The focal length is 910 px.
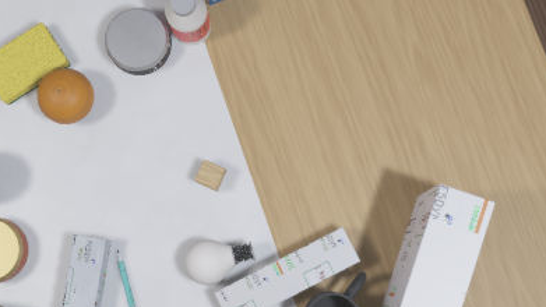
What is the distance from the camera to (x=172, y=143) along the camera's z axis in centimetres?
119.6

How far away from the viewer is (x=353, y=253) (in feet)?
3.736

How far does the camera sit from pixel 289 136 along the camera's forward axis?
119.7cm

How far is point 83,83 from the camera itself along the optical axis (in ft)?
3.782

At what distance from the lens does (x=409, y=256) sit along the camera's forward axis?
3.486 ft

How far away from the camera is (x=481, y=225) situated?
101.0 cm

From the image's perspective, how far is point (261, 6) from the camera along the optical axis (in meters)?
1.220

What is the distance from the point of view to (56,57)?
3.891 feet

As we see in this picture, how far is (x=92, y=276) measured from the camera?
1136 mm
